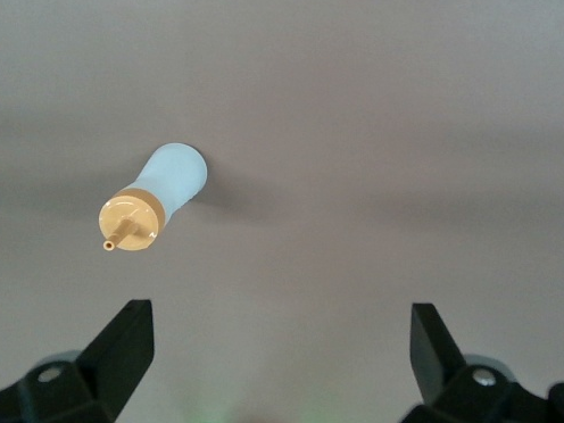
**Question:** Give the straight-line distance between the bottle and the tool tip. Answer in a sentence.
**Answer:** The straight-line distance between the gripper tips and the bottle is 26.3 centimeters.

